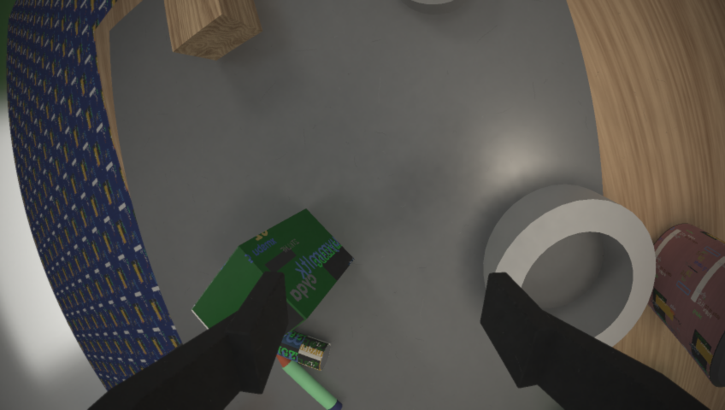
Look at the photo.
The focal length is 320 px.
Q: Is the block at (210, 26) still farther away than 200 millimetres along the line the tool tip is pointing? Yes or no?
A: no
Q: fingers to the can at (692, 295) how far
(in mm)
A: 186 millimetres
Q: Could you tell me how far to the left or right the battery at (304, 349) is from the fingers? (in mm)
A: left 57 millimetres
Q: Project the fingertip-to-roll of tape at (562, 219) vector onto the approach axis: how long is it? (in mm)
A: 40 millimetres
Q: Is the closest approach of the TCP's axis to the box at (283, 252) within 30 millimetres? Yes or no?
A: no
Q: What vertical jog, in the gripper's own frame, puts the fingertips in line with the block at (210, 26)? (in mm)
A: up 139 millimetres
Q: gripper to the marker at (309, 383) move?? left right up down fwd back
(in mm)
A: left 59 millimetres, down 165 millimetres, forward 126 millimetres
Q: What's the along-axis gap between the gripper tips and the battery at (304, 349)? (in mm)
A: 113 millimetres
